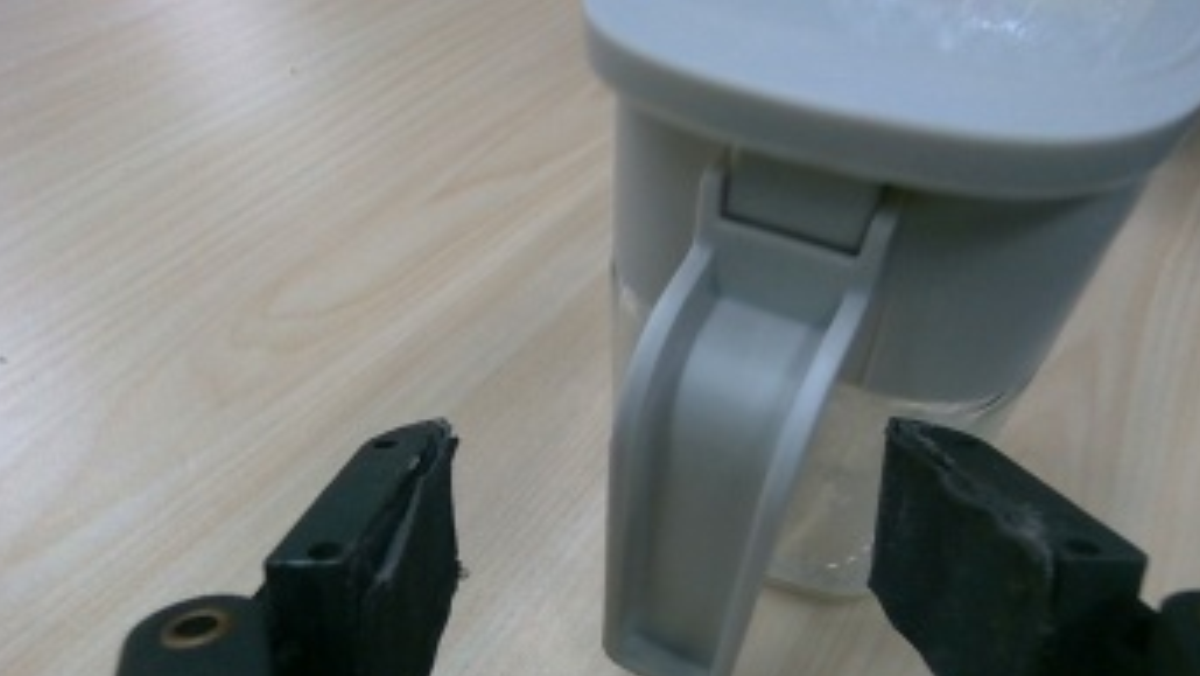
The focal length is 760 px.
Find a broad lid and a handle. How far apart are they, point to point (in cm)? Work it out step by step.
Broad lid: at (1023, 96), depth ≈ 7.5 cm
Handle: at (750, 338), depth ≈ 9.2 cm
Gap in the image plane ≈ 3.3 cm
Depth gap = 9.2 − 7.5 = 1.7 cm
Total distance = √(gap in the image plane² + depth gap²) = √(3.3² + 1.7²) = 3.7 cm
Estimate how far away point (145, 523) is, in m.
0.178
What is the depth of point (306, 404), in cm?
20.2
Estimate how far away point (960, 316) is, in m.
0.096
